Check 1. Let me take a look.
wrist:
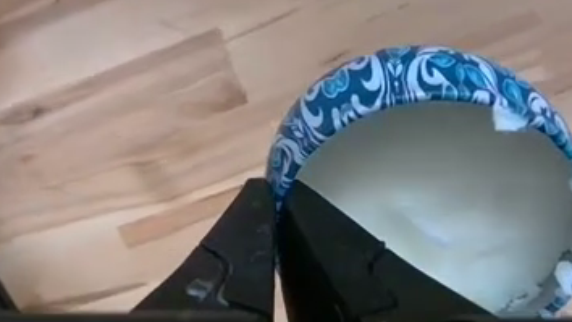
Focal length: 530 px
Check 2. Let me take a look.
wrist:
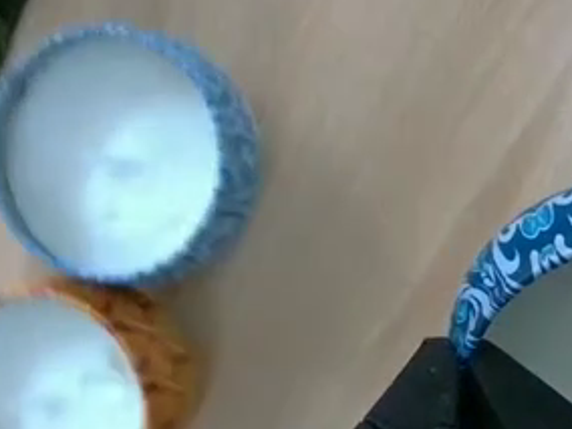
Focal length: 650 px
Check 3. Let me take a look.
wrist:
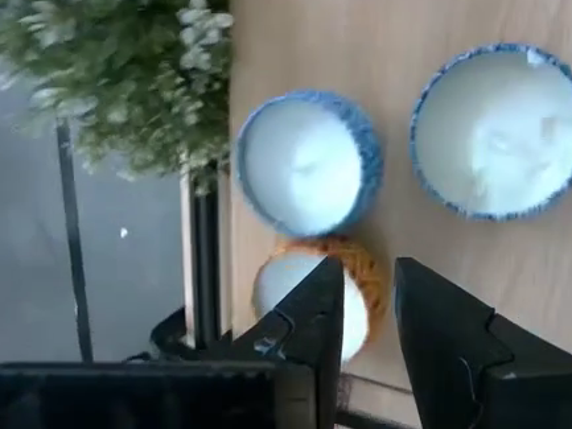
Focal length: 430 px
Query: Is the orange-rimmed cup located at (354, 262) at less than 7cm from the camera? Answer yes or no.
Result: No
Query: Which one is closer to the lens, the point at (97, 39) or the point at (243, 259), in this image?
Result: The point at (97, 39)
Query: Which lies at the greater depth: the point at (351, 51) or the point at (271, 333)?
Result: The point at (351, 51)
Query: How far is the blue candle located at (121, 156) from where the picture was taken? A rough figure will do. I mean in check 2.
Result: 16cm
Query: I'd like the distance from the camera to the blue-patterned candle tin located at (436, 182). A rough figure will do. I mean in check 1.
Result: 12cm
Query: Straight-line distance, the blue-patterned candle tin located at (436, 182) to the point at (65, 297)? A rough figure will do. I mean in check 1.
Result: 27cm
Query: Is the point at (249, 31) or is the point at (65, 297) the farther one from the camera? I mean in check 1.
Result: The point at (65, 297)
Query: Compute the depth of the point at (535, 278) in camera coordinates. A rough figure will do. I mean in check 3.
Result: 17cm
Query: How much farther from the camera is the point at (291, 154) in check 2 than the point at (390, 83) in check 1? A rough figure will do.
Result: 8cm
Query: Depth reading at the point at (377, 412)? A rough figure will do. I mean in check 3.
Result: 23cm
